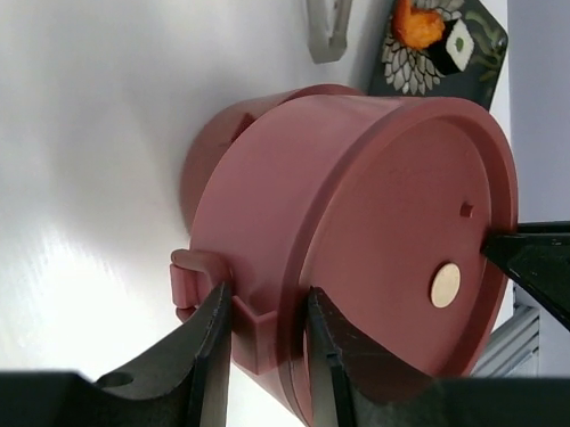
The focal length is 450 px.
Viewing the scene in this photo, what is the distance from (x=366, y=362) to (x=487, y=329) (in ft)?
0.538

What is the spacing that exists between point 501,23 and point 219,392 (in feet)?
1.985

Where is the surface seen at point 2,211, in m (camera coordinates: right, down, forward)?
(-0.169, -0.001, 0.262)

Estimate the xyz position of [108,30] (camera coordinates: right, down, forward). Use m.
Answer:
(-0.113, -0.117, 0.288)

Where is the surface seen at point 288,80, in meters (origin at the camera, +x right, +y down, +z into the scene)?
(0.003, -0.111, 0.376)

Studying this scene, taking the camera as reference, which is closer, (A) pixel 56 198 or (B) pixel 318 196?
(B) pixel 318 196

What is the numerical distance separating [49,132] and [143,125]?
0.195 feet

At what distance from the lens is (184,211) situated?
33.2 cm

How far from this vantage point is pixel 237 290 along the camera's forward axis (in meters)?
0.143

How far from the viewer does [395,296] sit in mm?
180

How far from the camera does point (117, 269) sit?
0.307 m

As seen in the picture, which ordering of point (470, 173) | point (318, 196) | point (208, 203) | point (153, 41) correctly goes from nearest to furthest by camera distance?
point (318, 196), point (208, 203), point (470, 173), point (153, 41)

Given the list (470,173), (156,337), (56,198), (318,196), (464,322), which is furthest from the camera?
(156,337)

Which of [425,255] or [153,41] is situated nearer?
[425,255]

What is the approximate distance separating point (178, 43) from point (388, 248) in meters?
0.228

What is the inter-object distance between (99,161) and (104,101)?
38mm

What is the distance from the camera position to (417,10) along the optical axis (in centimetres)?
42.5

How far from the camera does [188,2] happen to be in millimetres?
318

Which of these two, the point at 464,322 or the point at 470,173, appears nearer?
the point at 470,173

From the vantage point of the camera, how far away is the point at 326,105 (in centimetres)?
16.5

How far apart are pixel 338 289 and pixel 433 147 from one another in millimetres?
67

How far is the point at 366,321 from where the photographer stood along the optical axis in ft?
0.569

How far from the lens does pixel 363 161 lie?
13.7 cm
